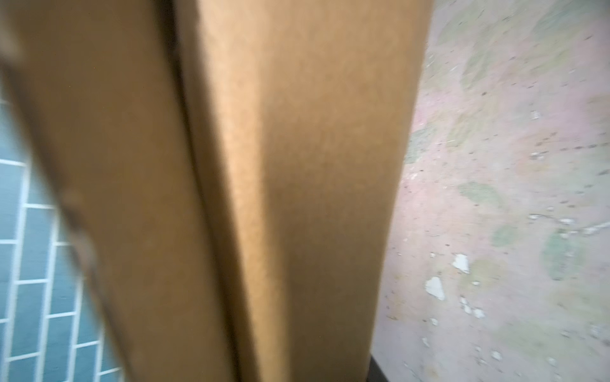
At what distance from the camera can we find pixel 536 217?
17.1cm

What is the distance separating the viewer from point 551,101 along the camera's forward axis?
6.69 inches

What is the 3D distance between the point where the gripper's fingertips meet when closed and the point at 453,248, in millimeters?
194

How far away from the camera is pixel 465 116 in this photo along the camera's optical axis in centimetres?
21.4

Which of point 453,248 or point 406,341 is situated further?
point 406,341

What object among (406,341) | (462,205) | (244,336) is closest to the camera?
(244,336)

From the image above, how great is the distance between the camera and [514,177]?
182 millimetres

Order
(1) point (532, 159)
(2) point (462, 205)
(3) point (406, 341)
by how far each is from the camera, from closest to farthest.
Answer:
(1) point (532, 159)
(2) point (462, 205)
(3) point (406, 341)

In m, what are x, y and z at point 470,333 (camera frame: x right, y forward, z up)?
(0.159, 0.196, -0.111)

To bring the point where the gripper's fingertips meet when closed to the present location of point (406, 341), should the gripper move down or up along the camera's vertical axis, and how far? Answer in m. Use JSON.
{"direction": "down", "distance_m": 0.092}

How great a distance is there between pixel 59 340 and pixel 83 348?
0.137 ft

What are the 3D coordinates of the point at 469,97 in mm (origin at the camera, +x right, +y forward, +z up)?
(171, 213, 100)

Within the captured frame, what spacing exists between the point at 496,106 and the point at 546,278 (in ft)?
0.46

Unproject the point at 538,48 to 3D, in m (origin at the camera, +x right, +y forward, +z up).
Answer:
(0.200, 0.179, 0.122)

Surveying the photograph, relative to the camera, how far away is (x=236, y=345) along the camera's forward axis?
0.06 m

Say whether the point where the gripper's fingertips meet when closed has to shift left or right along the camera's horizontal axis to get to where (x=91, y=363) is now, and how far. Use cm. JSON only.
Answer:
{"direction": "left", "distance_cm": 40.4}

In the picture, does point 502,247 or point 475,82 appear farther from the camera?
point 475,82

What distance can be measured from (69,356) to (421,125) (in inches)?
26.81

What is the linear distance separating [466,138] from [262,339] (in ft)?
0.82

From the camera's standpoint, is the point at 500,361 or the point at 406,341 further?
the point at 406,341

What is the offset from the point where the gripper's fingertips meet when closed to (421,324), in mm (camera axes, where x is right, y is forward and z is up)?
(132, 133, -70)

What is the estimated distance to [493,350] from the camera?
18.3 centimetres

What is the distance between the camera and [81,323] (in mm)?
401

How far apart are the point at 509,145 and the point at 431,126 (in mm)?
70

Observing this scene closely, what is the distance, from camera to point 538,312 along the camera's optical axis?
0.17 metres

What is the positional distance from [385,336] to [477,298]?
0.11 m

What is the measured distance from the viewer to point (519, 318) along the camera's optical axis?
0.565 feet
